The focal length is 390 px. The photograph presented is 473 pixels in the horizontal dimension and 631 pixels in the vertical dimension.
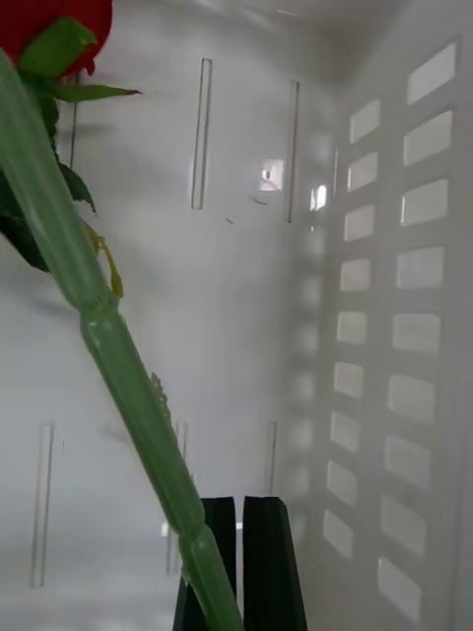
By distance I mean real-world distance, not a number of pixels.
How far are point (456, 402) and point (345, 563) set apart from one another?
102 millimetres

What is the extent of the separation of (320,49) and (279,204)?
3.48 inches

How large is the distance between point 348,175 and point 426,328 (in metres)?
0.093

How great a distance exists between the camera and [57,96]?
168 millimetres

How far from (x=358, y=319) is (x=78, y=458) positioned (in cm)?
14.6

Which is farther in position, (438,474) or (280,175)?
(280,175)

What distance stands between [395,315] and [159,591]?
0.171 metres

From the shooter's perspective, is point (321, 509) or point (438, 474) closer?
point (438, 474)

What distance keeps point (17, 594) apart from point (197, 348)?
135 millimetres

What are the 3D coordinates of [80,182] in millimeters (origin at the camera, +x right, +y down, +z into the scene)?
(-67, -59, 170)

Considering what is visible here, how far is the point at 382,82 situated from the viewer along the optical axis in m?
0.180

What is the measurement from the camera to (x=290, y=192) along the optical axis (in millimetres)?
203

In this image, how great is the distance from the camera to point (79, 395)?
176mm

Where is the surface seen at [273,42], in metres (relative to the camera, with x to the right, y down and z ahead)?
(0.022, -0.142, 0.199)

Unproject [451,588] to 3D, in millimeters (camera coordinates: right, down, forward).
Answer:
(76, 94, 132)

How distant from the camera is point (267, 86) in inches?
7.81

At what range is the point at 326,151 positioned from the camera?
0.683 feet

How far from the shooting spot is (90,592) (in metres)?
0.178

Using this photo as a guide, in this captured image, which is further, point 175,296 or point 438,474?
point 175,296

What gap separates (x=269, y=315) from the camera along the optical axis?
201mm

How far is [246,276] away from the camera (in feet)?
0.648
